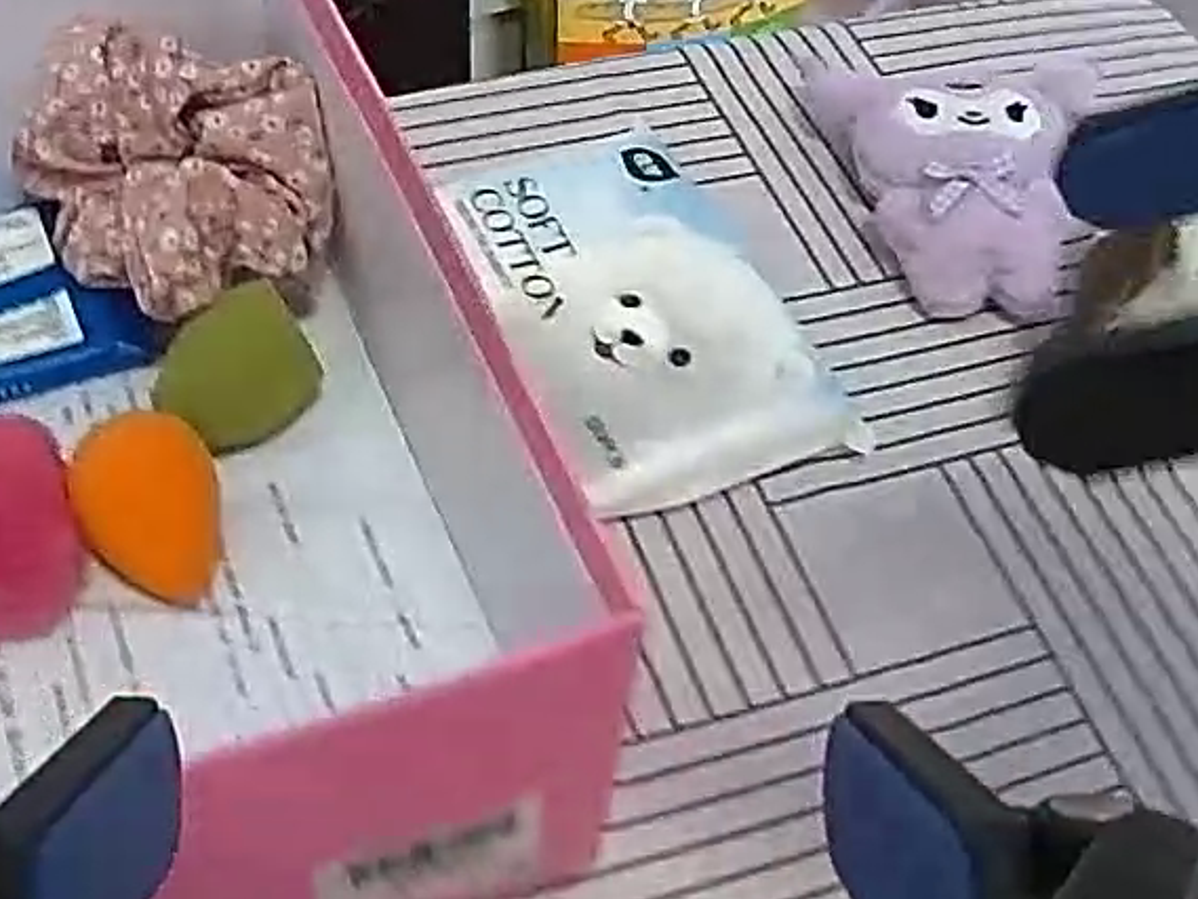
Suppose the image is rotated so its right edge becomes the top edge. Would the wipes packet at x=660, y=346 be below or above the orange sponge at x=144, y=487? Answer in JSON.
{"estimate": "above"}
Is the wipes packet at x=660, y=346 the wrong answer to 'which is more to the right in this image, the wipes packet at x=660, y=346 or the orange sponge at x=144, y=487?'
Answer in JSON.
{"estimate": "no"}
